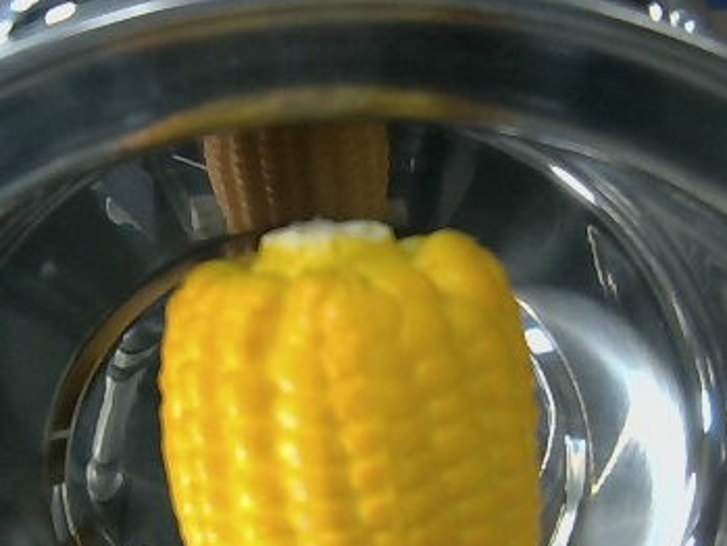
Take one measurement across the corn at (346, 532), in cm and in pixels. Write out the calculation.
Actual size ≈ 4.9 cm
Edges: (183, 541), (541, 523)
Size in pixels = sqrt((541 - 183)^2 + (541 - 523)^2) = 358 px
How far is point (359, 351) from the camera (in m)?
0.12
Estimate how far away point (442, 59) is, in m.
0.13
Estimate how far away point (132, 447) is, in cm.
25.3
